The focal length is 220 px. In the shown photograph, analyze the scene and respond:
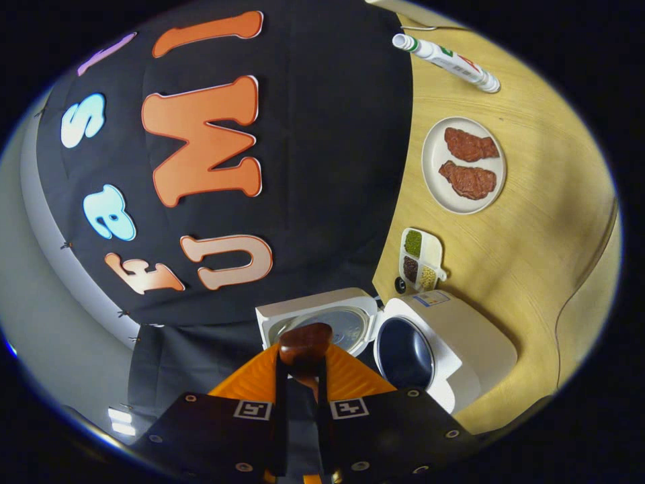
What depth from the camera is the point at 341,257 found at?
805 mm

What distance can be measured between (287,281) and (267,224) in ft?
0.982

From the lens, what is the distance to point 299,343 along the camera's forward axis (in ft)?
0.343

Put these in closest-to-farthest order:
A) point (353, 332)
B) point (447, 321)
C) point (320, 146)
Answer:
1. point (447, 321)
2. point (353, 332)
3. point (320, 146)

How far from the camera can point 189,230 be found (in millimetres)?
560

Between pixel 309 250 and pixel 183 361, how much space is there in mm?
857

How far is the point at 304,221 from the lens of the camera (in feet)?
2.132

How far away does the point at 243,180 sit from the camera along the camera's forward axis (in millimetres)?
507

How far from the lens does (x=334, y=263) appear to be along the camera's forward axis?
0.814 metres

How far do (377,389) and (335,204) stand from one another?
59.5 cm

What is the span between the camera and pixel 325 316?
365 millimetres

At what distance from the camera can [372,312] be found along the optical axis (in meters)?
0.406

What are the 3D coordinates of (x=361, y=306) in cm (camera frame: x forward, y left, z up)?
(37.2, -7.2, -13.2)

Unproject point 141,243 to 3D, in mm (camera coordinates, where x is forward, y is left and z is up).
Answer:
(527, 597, -2)

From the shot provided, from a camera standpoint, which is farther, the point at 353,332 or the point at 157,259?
the point at 157,259

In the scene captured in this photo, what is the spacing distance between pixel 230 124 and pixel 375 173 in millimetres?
421

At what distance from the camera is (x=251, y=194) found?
1.774ft

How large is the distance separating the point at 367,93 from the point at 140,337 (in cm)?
139.2

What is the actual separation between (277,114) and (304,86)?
107mm

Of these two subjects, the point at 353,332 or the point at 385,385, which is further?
the point at 353,332

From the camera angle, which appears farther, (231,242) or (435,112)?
(231,242)

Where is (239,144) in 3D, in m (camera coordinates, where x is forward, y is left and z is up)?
(0.438, 0.192, 0.269)

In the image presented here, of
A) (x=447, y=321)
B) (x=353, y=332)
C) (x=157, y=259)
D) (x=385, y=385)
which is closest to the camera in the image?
(x=385, y=385)
